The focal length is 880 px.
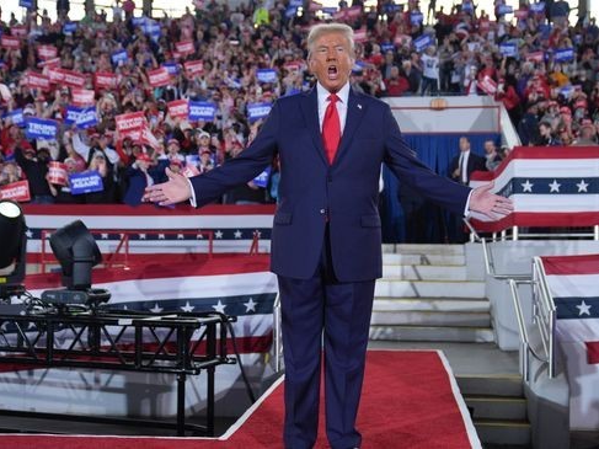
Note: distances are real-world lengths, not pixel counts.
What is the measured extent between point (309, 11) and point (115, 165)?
895 centimetres

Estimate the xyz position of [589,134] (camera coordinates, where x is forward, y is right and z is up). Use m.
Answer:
(10.19, 3.38, 1.05)

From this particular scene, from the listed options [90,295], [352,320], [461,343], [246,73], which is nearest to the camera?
[352,320]

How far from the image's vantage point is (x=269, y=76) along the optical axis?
51.7ft

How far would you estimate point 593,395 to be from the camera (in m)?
7.61

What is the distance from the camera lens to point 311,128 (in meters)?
3.23

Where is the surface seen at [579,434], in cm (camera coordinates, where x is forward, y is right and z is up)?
(745, 239, -179)

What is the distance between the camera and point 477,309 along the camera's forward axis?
31.8ft

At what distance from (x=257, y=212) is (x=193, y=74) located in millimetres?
5175

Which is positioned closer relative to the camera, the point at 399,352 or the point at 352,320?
the point at 352,320

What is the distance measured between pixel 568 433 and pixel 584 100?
743cm

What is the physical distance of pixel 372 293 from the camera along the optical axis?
3.28m

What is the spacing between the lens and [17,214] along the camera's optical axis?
663 centimetres

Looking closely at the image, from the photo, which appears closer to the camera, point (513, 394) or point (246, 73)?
point (513, 394)

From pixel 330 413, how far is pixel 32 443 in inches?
57.5

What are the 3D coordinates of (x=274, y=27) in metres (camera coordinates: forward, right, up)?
(19.52, -0.54, 4.33)

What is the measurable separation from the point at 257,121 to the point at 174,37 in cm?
699

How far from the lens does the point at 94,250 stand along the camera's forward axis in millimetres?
6609

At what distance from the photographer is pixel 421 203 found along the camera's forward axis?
1231 cm

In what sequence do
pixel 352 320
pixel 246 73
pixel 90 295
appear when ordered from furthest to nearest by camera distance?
pixel 246 73 → pixel 90 295 → pixel 352 320

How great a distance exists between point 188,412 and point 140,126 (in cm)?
619

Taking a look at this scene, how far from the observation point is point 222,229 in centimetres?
1233

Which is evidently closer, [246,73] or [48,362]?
[48,362]
